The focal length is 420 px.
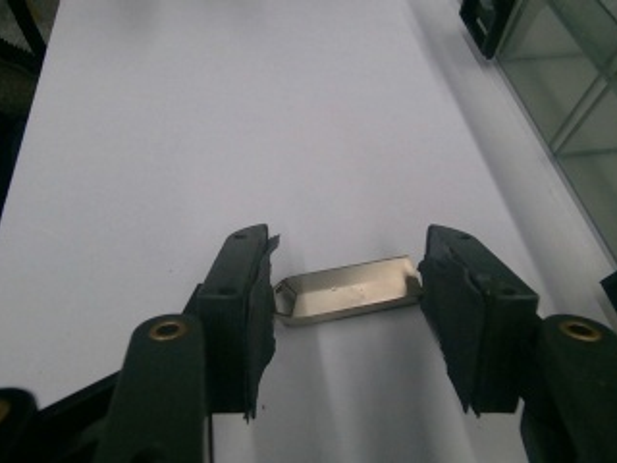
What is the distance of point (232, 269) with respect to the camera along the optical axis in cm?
7.5

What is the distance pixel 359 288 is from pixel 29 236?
9.4cm

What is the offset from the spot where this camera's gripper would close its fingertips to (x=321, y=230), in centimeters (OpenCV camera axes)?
(-0.6, -0.7, 0.9)

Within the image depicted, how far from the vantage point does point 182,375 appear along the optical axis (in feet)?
0.175

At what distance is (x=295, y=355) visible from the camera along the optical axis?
0.103 meters

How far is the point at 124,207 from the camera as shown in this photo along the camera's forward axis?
12.5 cm

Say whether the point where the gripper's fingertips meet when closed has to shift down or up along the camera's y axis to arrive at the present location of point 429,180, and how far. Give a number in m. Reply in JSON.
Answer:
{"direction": "up", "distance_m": 0.023}

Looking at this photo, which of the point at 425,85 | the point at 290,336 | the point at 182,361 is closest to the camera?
the point at 182,361

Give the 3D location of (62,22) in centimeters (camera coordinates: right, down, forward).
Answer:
(-10.1, -8.6, 17.1)

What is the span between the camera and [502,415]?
96 millimetres

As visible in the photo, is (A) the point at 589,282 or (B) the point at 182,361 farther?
(A) the point at 589,282

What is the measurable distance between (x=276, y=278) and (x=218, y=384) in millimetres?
42

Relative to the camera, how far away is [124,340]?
0.104 metres

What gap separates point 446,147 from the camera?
0.139 meters

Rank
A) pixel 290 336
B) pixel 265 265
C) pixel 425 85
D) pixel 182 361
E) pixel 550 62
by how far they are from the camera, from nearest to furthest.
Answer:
pixel 182 361
pixel 265 265
pixel 290 336
pixel 550 62
pixel 425 85

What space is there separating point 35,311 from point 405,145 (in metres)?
0.118

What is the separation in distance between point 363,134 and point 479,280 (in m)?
0.084

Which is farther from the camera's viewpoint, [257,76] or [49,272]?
[257,76]

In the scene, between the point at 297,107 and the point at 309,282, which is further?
the point at 297,107

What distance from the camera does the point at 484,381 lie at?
69 mm

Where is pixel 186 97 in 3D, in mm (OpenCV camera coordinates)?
(-44, -48, 150)

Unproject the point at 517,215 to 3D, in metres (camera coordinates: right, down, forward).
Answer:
(0.063, -0.005, 0.125)

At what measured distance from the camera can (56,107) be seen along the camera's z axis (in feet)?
0.480

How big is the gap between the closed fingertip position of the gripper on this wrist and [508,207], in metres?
0.055

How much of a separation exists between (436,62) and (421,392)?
0.404 feet

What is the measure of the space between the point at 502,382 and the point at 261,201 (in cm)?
8.2

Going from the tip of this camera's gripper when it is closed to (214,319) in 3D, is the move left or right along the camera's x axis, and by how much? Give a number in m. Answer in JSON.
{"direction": "left", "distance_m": 0.024}
